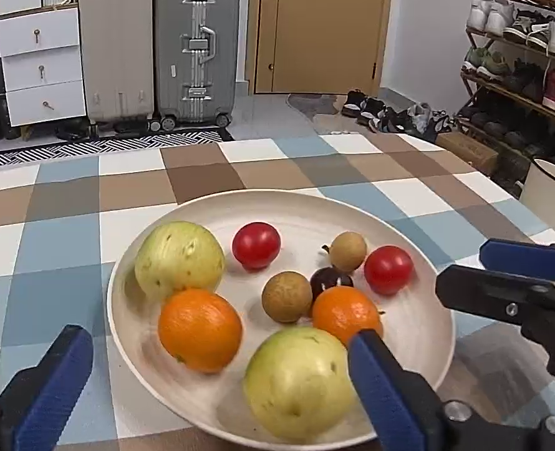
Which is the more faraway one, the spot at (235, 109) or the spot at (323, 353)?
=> spot at (235, 109)
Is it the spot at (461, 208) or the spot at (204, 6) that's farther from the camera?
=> spot at (204, 6)
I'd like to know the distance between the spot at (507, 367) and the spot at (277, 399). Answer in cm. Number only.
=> 17.0
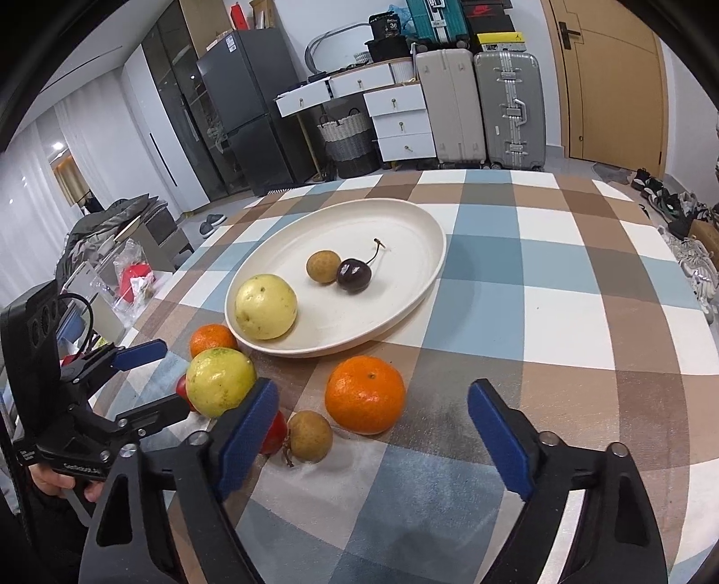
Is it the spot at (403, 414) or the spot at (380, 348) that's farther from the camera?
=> spot at (380, 348)
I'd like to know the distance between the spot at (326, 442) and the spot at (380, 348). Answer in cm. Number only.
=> 7.3
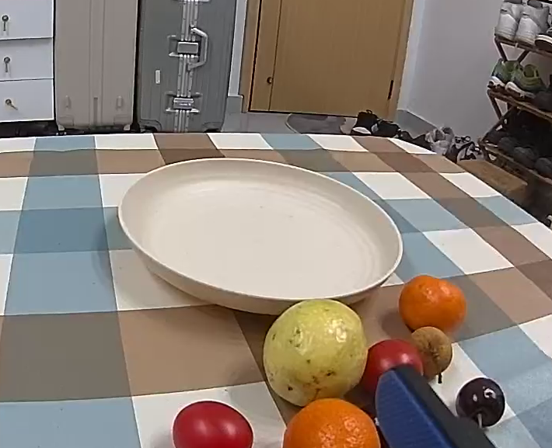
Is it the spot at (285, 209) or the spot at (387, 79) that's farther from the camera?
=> spot at (387, 79)
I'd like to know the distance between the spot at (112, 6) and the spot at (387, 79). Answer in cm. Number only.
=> 160.7
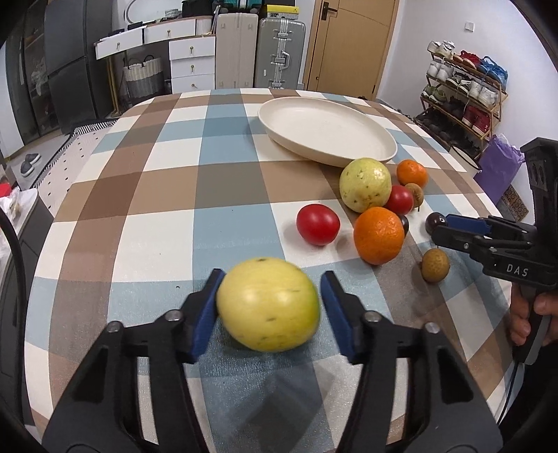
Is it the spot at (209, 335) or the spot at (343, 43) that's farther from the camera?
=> spot at (343, 43)
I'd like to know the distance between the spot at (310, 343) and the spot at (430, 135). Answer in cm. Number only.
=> 179.8
